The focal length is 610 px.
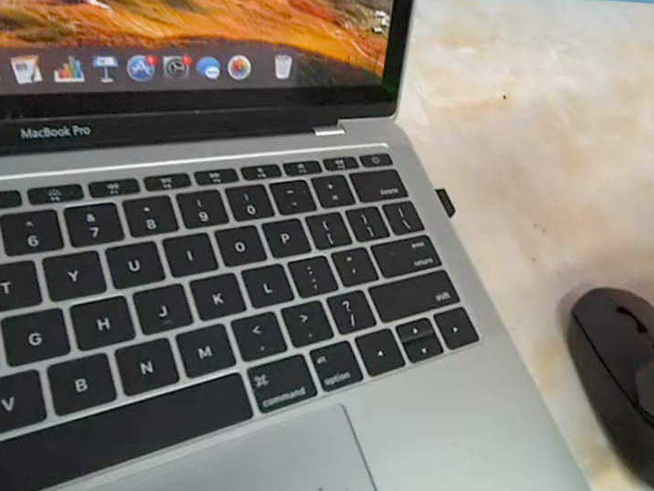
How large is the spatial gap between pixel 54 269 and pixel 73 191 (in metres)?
0.03

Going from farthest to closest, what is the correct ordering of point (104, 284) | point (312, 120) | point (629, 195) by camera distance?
point (629, 195), point (312, 120), point (104, 284)

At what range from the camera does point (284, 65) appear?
0.28m

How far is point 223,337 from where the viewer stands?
23.0 cm

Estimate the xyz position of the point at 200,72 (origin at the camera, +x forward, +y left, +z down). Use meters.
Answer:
(0.263, 0.048, -0.066)

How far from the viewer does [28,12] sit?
22.9cm

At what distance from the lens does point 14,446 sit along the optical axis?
19.7 centimetres

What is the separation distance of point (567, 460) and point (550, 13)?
0.33m

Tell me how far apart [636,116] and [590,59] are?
0.05 meters

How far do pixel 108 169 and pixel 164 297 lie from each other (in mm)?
56

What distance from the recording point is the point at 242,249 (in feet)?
0.82

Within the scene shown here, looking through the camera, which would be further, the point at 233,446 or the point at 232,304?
the point at 232,304

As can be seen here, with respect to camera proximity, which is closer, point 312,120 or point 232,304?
point 232,304

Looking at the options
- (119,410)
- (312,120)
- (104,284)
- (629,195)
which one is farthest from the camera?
(629,195)

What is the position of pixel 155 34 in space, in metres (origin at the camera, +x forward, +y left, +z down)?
(0.248, 0.062, -0.075)

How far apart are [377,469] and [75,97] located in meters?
0.17

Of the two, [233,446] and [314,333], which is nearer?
[233,446]

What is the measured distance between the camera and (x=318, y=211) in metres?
0.27

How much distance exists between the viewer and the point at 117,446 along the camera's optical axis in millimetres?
203

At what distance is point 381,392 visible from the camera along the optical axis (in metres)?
0.23

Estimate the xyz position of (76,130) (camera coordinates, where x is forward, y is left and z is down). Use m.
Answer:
(0.257, 0.092, -0.041)

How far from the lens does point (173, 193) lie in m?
0.26
